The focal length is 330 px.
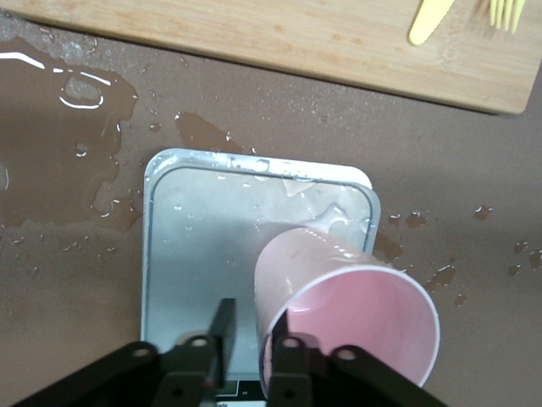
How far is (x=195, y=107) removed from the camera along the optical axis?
0.691 feet

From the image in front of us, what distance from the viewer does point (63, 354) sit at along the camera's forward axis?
0.790ft

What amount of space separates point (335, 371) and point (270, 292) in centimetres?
5.1

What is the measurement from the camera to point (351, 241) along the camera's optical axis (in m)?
0.210

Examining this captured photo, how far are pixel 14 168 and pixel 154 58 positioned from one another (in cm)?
11.2

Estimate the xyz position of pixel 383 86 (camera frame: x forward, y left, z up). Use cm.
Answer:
(21.5, -7.2, 7.9)

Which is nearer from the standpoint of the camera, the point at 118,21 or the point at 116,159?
the point at 118,21

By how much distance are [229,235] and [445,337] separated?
0.225 meters

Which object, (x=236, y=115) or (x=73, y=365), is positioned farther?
(x=73, y=365)

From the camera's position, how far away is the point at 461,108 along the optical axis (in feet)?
0.776

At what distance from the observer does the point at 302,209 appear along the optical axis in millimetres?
199

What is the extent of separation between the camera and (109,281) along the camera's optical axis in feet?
0.761

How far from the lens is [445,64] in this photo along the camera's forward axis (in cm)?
21.3

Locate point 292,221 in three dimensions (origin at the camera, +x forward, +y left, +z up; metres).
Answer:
(0.200, -0.011, -0.009)

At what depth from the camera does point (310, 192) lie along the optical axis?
198 millimetres

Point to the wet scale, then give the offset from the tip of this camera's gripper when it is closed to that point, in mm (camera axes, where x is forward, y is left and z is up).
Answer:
(204,246), offset (31, 31, 39)

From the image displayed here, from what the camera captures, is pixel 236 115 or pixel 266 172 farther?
pixel 236 115

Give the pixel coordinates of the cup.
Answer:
(356, 315)

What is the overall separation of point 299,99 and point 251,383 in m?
0.208
